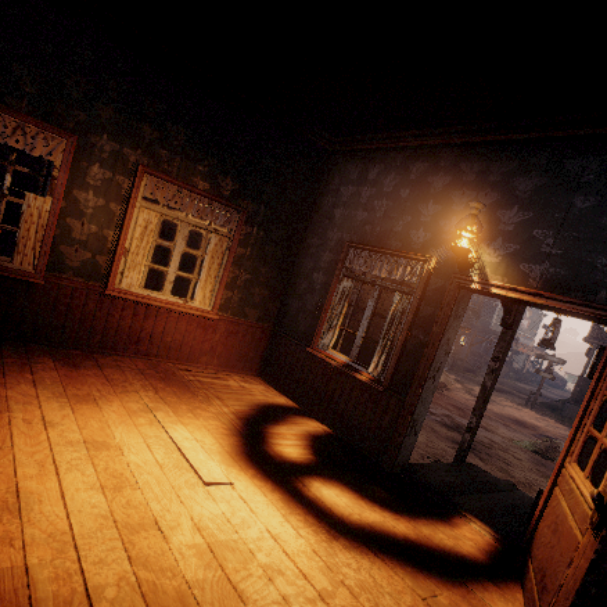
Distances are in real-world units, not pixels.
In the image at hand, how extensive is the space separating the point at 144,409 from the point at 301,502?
1.92 m

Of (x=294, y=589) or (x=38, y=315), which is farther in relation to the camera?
(x=38, y=315)

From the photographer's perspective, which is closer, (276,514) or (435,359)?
(276,514)

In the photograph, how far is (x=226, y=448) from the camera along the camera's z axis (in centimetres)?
414

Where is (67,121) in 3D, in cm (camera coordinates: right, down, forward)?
(-263, -200, 518)

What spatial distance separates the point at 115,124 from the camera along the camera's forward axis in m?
5.46

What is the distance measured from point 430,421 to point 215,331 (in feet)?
28.4

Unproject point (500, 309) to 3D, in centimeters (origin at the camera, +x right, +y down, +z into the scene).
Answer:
(2114, 83, 4741)

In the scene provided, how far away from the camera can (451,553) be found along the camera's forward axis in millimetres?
3476

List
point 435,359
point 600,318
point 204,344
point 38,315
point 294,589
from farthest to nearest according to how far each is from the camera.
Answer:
point 204,344 → point 38,315 → point 435,359 → point 600,318 → point 294,589

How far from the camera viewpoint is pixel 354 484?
4.24 m

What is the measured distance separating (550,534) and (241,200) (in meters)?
5.40

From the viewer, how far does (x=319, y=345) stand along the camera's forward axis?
6311 millimetres

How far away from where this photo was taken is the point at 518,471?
10.5 metres

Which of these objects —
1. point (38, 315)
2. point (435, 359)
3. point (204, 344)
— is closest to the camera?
point (435, 359)

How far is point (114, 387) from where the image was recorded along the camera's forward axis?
479 centimetres

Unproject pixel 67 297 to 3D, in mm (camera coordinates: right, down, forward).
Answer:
(-2892, -54, 5488)

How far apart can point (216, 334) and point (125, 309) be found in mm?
1387

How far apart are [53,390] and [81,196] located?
2.40 metres

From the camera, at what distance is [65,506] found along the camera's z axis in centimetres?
260

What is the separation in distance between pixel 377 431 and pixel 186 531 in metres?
2.93

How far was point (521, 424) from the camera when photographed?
1807cm

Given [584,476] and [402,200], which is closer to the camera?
[584,476]
